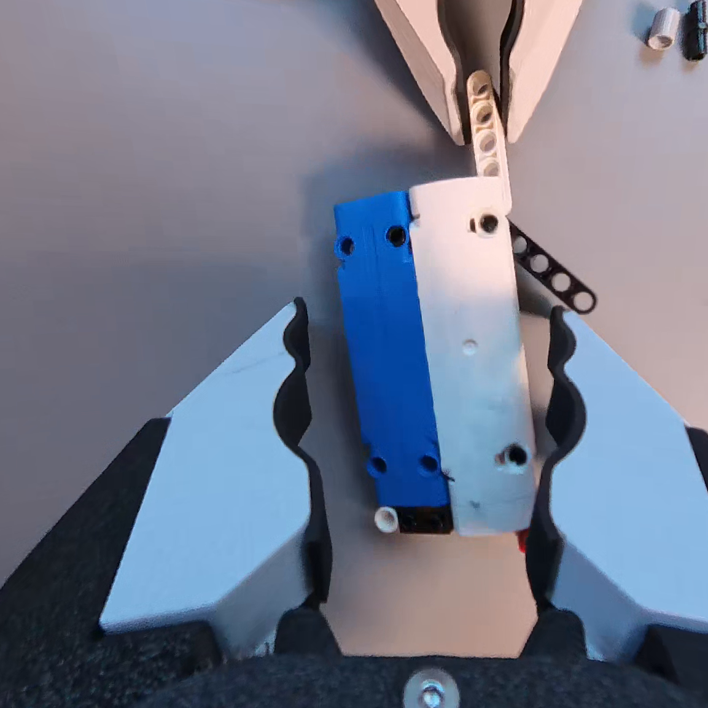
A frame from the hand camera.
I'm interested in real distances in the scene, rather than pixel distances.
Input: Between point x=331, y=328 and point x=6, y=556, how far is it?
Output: 126 mm.
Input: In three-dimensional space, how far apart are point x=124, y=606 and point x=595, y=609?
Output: 61 mm.
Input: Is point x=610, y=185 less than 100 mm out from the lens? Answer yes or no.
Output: No.
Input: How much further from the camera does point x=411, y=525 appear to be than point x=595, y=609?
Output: 80 mm.
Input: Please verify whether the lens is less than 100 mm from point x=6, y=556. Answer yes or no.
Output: No.
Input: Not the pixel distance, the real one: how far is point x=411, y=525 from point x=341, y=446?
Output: 33 mm.
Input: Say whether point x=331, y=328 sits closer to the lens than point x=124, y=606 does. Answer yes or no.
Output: No.
